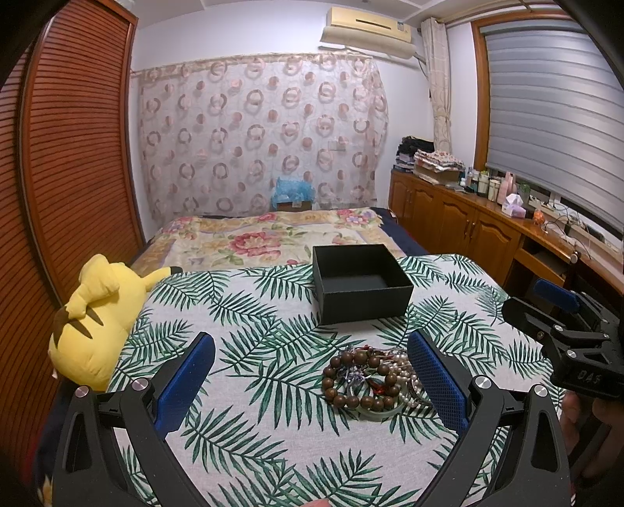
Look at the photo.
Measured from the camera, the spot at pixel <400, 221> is 218.8 cm away.
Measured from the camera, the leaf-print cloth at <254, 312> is 34.5 cm away.
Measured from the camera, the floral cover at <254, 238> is 124.9 cm away.
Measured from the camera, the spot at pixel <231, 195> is 203.4 cm away.
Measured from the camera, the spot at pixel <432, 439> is 17.6 cm away.
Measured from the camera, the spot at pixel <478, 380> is 6.2 cm away.
